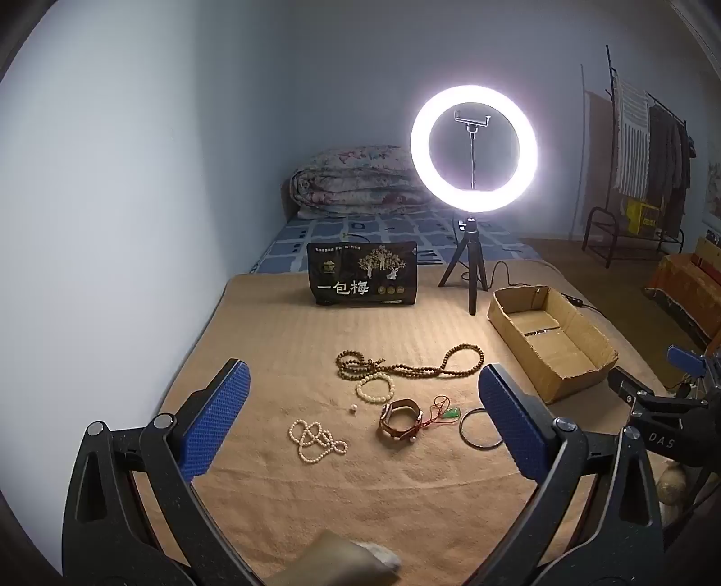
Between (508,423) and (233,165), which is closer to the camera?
(508,423)

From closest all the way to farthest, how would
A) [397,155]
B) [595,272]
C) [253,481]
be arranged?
1. [253,481]
2. [397,155]
3. [595,272]

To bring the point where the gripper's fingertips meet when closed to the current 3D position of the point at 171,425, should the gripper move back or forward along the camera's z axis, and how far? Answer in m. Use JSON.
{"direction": "back", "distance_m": 0.068}

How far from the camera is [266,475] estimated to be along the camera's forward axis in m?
0.281

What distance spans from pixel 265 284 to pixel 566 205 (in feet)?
7.516

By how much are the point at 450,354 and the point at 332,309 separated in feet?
0.907

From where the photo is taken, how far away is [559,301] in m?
0.496

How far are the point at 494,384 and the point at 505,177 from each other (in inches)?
20.33

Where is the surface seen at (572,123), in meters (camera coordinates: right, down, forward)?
(1.641, -1.249, 1.412)

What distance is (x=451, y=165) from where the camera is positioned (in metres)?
0.497

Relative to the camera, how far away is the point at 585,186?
165.3 centimetres

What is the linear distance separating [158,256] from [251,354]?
260mm

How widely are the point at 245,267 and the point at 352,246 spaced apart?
42.7 centimetres

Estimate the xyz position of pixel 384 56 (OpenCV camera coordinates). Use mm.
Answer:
(142, -1387, 1264)

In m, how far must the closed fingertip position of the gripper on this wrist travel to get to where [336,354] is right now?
0.368

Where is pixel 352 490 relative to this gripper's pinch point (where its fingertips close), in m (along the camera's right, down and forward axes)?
(-0.010, 0.215, 0.138)

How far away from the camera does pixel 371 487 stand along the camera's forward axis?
0.271 m

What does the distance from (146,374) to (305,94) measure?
167.0 cm

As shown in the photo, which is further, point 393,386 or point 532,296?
point 532,296

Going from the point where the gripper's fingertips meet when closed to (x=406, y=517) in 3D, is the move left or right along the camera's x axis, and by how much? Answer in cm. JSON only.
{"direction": "right", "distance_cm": 5.2}

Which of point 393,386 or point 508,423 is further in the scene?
point 393,386

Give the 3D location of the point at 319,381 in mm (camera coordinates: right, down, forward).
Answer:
(-68, 158, 429)

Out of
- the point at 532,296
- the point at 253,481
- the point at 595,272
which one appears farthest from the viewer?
the point at 595,272

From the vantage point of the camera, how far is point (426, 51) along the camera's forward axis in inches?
48.86

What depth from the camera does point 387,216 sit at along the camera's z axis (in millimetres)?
1284

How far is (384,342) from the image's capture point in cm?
50.9

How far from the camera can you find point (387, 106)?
56.56 inches
